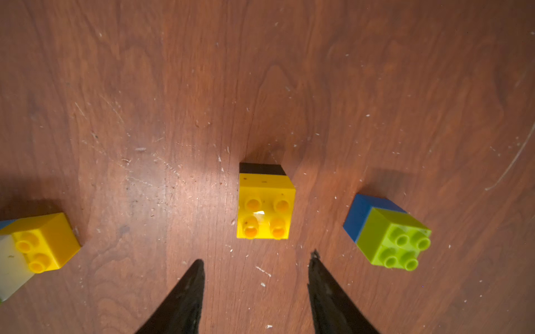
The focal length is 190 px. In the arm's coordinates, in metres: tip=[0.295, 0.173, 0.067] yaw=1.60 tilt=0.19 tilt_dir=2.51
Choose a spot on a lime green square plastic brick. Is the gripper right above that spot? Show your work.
Lime green square plastic brick: at (393, 240)
Where the gripper would land: (254, 210)
Error right in the image ≈ 0.085 m
Error up in the image ≈ 0.000 m
Image right, in the arm's axes = (cos(yaw), sin(yaw)) = (cos(1.60), sin(1.60)) = (-0.029, 1.000)
Image up, in the arm's axes = (-sin(yaw), cos(yaw)) = (-1.000, -0.029)
Move = error right · image right + error up · image up = 0.085 · (-0.029, 1.000) + 0.000 · (-1.000, -0.029) = (-0.002, 0.085) m
Goal = tip + move = (0.295, 0.173) + (-0.002, 0.085) = (0.293, 0.258) m
Length of the move = √((-0.002)² + 0.085²) = 0.085 m
Lined up (within 0.02 m)? 0.085 ≥ 0.02, so no
